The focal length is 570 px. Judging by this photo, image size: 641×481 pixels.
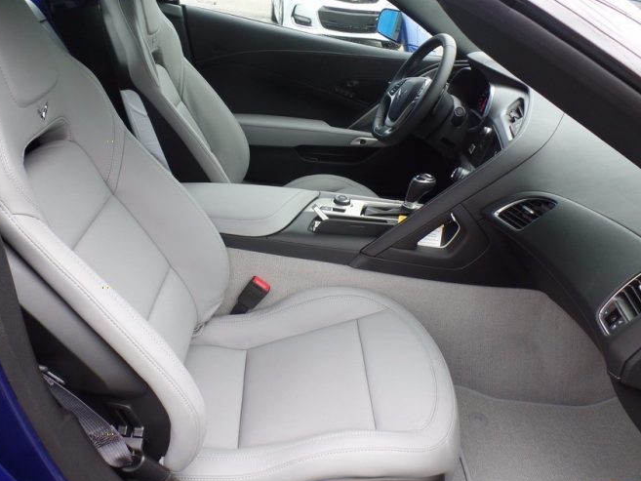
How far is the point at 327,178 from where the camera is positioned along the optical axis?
7.18 ft

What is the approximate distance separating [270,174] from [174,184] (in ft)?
4.33

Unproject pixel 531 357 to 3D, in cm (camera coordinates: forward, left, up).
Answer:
(152, -55, -31)

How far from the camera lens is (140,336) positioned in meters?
0.87

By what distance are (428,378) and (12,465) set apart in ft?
2.47

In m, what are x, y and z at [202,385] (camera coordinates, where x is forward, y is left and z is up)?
(1.21, 0.25, -0.31)

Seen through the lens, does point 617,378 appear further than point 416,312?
No

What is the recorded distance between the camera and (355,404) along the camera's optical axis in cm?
111

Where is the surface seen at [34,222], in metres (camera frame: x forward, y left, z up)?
(0.80, 0.41, 0.03)

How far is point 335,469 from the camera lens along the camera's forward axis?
97 cm

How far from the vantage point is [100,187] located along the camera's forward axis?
111cm

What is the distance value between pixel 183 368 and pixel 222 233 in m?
0.59

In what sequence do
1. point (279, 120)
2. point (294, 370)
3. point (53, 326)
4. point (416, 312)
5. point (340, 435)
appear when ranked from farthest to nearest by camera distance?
point (279, 120), point (416, 312), point (294, 370), point (340, 435), point (53, 326)

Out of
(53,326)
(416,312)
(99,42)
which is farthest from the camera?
(99,42)

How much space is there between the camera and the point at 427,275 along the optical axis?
148 centimetres

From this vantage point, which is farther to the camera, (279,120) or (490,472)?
(279,120)

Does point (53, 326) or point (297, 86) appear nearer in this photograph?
point (53, 326)

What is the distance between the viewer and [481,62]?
1.86 meters

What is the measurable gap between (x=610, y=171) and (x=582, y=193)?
73 mm

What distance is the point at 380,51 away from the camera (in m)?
2.71

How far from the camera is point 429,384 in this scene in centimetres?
114

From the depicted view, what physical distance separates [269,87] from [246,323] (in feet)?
5.57

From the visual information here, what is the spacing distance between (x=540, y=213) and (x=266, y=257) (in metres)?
0.66
